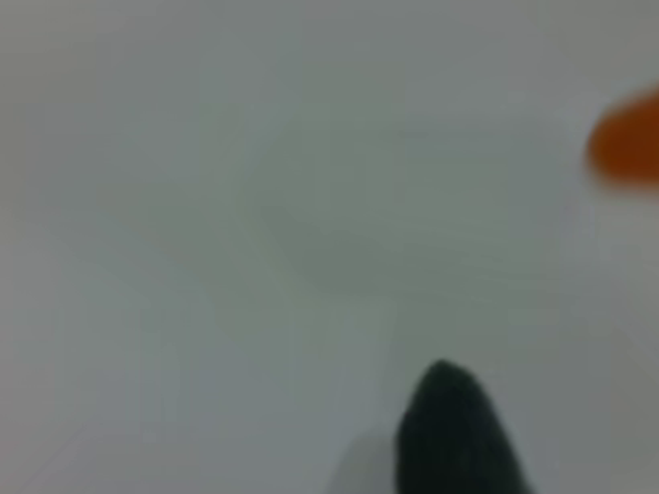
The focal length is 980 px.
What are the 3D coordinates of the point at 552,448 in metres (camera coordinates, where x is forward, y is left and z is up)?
(0.261, -0.059, -0.053)

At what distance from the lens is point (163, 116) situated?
324 mm

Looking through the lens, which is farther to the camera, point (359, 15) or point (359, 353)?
point (359, 15)

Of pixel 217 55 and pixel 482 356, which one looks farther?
pixel 217 55

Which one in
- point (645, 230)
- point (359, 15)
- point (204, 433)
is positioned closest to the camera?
point (204, 433)

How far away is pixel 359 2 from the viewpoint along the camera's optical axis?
14.02 inches

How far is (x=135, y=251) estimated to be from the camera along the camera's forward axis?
29.3cm

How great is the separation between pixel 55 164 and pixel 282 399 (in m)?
0.110

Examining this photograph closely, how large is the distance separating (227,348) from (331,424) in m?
0.037

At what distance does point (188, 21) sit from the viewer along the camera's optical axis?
13.74 inches

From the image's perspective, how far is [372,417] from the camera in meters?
0.264

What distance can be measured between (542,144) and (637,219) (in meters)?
0.039

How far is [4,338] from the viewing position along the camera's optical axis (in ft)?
0.902

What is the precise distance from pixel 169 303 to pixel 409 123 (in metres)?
0.101

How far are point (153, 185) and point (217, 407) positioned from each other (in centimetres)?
8.0

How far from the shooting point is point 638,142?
32.2 cm

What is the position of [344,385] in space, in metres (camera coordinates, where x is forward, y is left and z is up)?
(0.270, -0.004, -0.038)

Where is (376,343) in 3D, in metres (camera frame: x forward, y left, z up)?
(0.278, -0.013, -0.027)

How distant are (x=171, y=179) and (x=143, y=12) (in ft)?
0.251

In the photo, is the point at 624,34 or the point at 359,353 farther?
the point at 624,34

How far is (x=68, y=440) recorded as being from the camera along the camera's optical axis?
0.258 metres

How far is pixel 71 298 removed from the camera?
0.929 ft

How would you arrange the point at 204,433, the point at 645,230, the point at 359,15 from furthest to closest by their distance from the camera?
the point at 359,15
the point at 645,230
the point at 204,433
